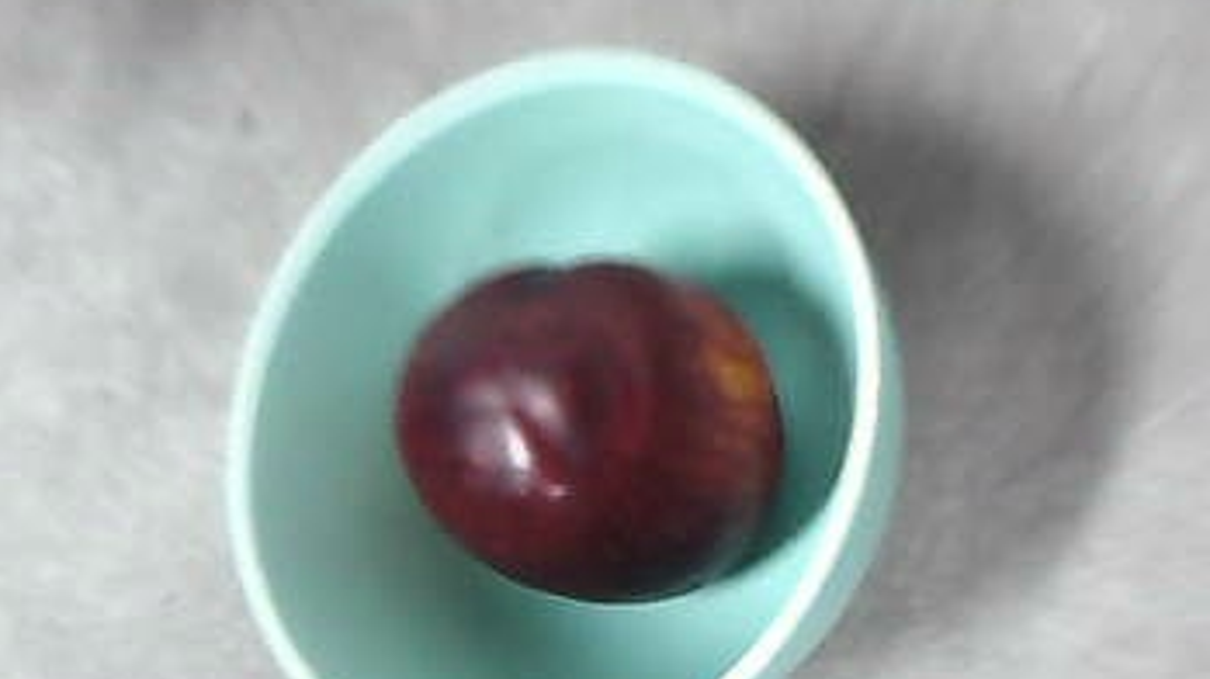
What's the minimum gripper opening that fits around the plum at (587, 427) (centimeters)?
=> 6.4 centimeters
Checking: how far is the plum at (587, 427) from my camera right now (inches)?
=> 9.5 inches
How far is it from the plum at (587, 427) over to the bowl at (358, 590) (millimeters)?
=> 62 millimeters
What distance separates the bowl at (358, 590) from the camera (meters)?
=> 0.276 meters
